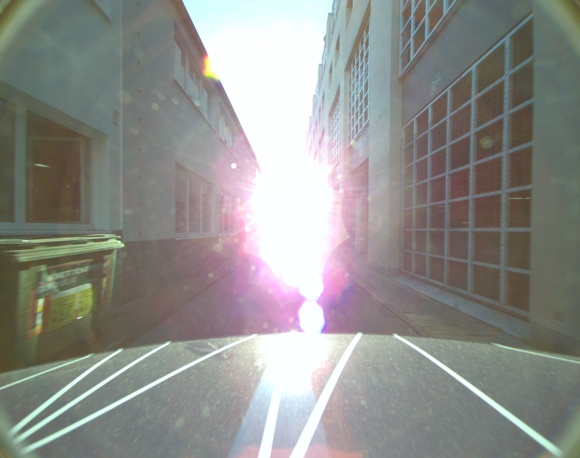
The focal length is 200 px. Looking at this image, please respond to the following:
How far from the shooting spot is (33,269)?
67.8 inches

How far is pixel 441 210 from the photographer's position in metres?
4.42

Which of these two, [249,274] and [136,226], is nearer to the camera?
[136,226]

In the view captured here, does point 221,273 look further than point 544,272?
Yes

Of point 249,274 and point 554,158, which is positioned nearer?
point 554,158

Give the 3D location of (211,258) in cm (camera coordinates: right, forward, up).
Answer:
(-305, 778, -104)

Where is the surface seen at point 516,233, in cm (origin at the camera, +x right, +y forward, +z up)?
(334, 302, -4)

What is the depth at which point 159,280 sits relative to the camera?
15.5 feet

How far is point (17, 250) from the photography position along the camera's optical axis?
2293mm

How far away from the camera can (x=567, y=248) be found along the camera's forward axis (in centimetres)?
218

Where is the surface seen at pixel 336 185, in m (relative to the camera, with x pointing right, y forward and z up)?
(3.15, 14.26, 3.19)

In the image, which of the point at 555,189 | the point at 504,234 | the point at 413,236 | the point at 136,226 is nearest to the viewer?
the point at 555,189

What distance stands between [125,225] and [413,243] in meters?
6.57

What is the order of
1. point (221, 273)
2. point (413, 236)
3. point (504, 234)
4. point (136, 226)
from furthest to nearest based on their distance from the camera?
point (221, 273) > point (413, 236) > point (136, 226) > point (504, 234)

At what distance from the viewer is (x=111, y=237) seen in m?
3.53

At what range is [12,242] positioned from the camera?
97.0 inches

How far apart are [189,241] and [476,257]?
7.14m

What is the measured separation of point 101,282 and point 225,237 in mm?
7265

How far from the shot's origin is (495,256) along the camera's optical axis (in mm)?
3433

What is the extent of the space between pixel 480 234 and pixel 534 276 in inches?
51.4

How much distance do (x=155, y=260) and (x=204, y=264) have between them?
8.48 ft

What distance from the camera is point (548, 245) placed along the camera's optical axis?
233 centimetres

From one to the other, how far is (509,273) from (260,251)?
13463mm
